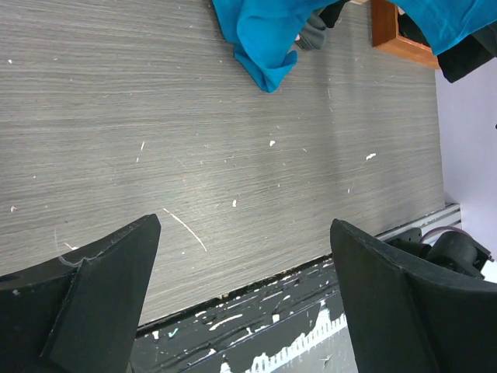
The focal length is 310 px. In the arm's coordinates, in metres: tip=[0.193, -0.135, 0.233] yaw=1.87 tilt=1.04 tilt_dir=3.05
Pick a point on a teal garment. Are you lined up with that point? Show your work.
Teal garment: pixel (260, 39)
Going straight down, the gripper lands at: (136, 209)
Error right in the picture ≈ 0.138 m
Error up in the picture ≈ 0.216 m
Picture right, in the arm's axes = (cos(yaw), sin(yaw)) = (cos(1.87), sin(1.87)) = (-0.295, 0.956)
Picture up, in the arm's axes = (-sin(yaw), cos(yaw)) = (-0.956, -0.295)
Move = error right × picture right + error up × picture up = 0.138 × (-0.295, 0.956) + 0.216 × (-0.956, -0.295) = (-0.247, 0.068) m
New position = tip + move = (0.193, -0.135) + (-0.247, 0.068) = (-0.054, -0.067) m
Length of the move = √((-0.247)² + 0.068²) = 0.256 m
Lined up (within 0.02 m)? 0.256 ≥ 0.02, so no
